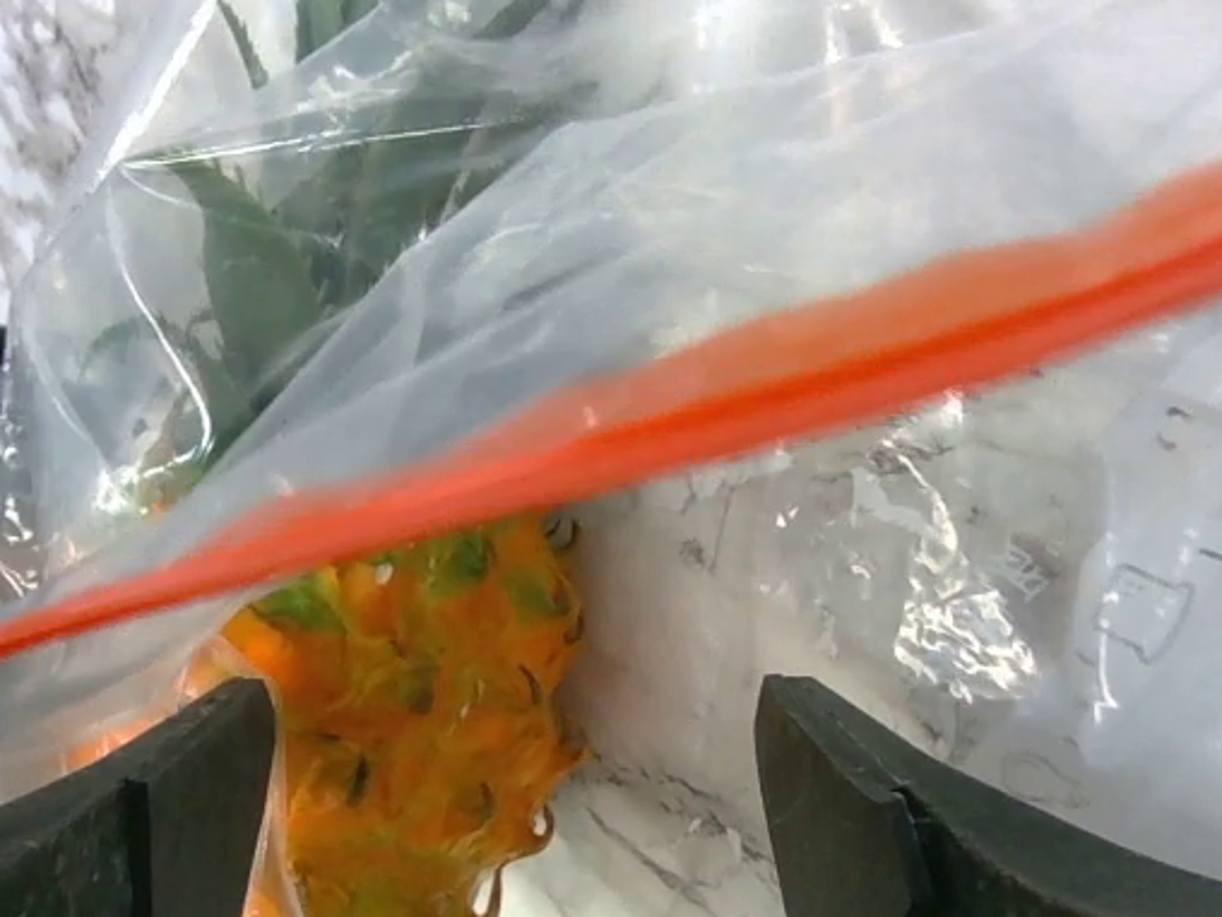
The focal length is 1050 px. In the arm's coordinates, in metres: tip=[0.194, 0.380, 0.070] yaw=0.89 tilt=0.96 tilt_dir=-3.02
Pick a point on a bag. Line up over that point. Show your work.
Bag: at (612, 253)
Going straight down, the gripper lands at: (752, 610)
Offset right in the picture ≈ -0.021 m
Offset up in the picture ≈ 0.062 m
Picture right, in the arm's axes = (cos(yaw), sin(yaw)) = (cos(0.89), sin(0.89)) = (0.629, 0.777)
Picture up, in the arm's axes = (-sin(yaw), cos(yaw)) = (-0.777, 0.629)
Move = offset right · picture right + offset up · picture up = -0.021 · (0.629, 0.777) + 0.062 · (-0.777, 0.629) = (-0.061, 0.023) m
Goal = tip + move = (0.194, 0.380) + (-0.061, 0.023) = (0.133, 0.403) m
Distance to move = √((-0.061)² + 0.023²) = 0.065 m
Lined up already (within 0.02 m)? 0.065 ≥ 0.02, so no
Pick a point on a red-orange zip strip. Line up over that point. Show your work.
Red-orange zip strip: at (958, 326)
Going straight down, the gripper lands at: (752, 610)
Offset right in the picture ≈ 0.036 m
Offset up in the picture ≈ 0.052 m
Picture right, in the arm's axes = (cos(yaw), sin(yaw)) = (cos(0.89), sin(0.89)) = (0.629, 0.777)
Picture up, in the arm's axes = (-sin(yaw), cos(yaw)) = (-0.777, 0.629)
Move = offset right · picture right + offset up · picture up = 0.036 · (0.629, 0.777) + 0.052 · (-0.777, 0.629) = (-0.018, 0.061) m
Goal = tip + move = (0.194, 0.380) + (-0.018, 0.061) = (0.176, 0.441) m
Distance to move = √((-0.018)² + 0.061²) = 0.064 m
Lined up already (within 0.02 m)? 0.064 ≥ 0.02, so no
